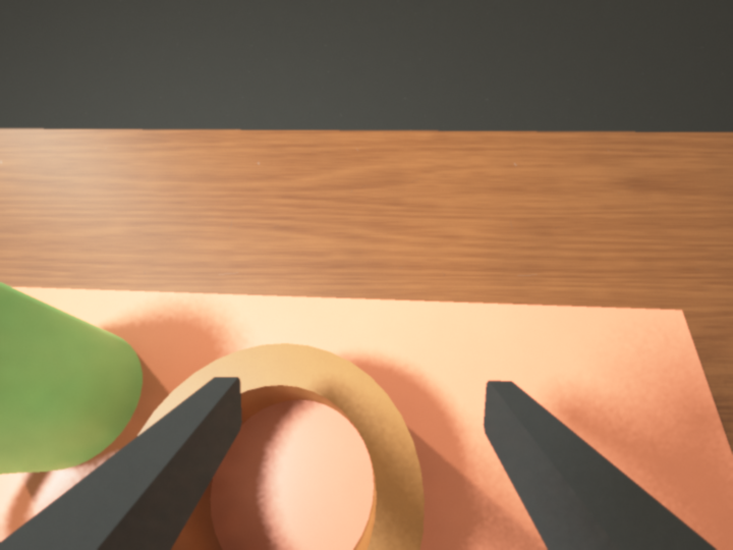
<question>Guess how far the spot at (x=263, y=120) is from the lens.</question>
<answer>1.35 metres from the camera.</answer>
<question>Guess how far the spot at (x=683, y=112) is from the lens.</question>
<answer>1.37 metres from the camera.</answer>
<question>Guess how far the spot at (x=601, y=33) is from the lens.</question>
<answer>1.57 metres from the camera.</answer>
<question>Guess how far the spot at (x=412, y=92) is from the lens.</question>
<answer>1.41 metres from the camera.</answer>
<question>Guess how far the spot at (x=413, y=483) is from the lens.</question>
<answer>0.13 metres from the camera.</answer>
